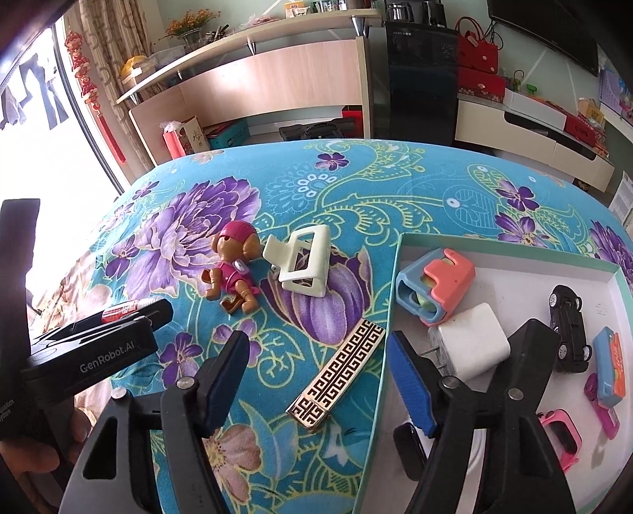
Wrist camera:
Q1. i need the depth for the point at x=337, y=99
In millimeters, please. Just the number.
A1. 1083

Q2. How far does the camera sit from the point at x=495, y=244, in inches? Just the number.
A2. 6.0

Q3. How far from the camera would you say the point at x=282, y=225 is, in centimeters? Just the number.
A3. 23.7

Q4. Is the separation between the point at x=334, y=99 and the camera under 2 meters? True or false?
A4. true

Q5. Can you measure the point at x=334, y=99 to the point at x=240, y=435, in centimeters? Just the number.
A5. 143.5

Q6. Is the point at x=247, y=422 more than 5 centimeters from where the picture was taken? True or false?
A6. true

